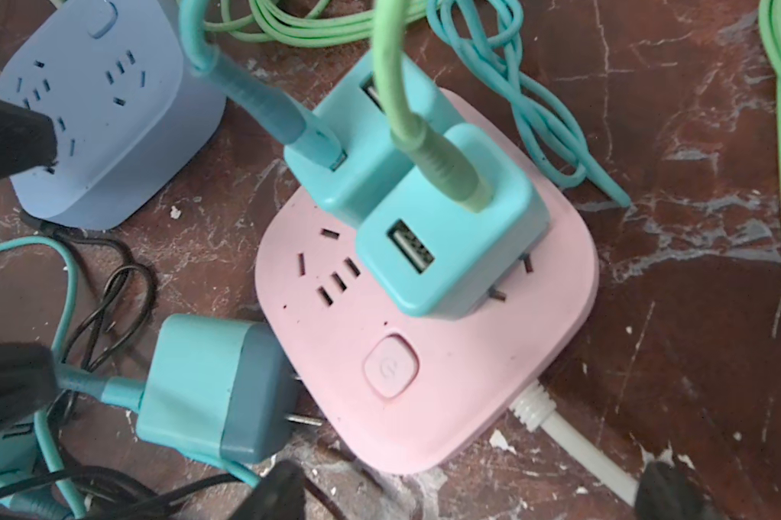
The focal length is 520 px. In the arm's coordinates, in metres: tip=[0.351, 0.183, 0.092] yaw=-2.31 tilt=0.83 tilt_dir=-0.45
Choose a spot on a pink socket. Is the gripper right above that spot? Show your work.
Pink socket: at (465, 402)
Spot straight below the gripper: (534, 431)
Offset right in the picture: about -0.014 m
Offset up in the picture: about 0.010 m
Picture right, in the arm's axes = (cos(yaw), sin(yaw)) = (cos(-2.31), sin(-2.31)) = (-0.674, -0.739)
Picture up, in the arm's axes = (-sin(yaw), cos(yaw)) = (0.739, -0.674)
Move = offset right * picture right + offset up * picture up = -0.014 * (-0.674, -0.739) + 0.010 * (0.739, -0.674) = (0.017, 0.004) m
Goal = tip + move = (0.351, 0.183) + (0.017, 0.004) = (0.368, 0.187) m
Length of the move = sqrt(0.017^2 + 0.004^2) = 0.017 m
Lined up (within 0.02 m)? 0.017 < 0.02, so yes
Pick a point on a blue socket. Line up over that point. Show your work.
Blue socket: at (107, 101)
Spot straight below the gripper: (534, 431)
Offset right in the picture: about -0.173 m
Offset up in the picture: about 0.123 m
Picture right, in the arm's axes = (cos(yaw), sin(yaw)) = (cos(-2.31), sin(-2.31)) = (-0.674, -0.739)
Picture up, in the arm's axes = (-sin(yaw), cos(yaw)) = (0.739, -0.674)
Move = offset right * picture right + offset up * picture up = -0.173 * (-0.674, -0.739) + 0.123 * (0.739, -0.674) = (0.207, 0.045) m
Goal = tip + move = (0.351, 0.183) + (0.207, 0.045) = (0.558, 0.228) m
Length of the move = sqrt(0.207^2 + 0.045^2) = 0.212 m
Lined up before the move (within 0.02 m)? 0.212 >= 0.02, so no
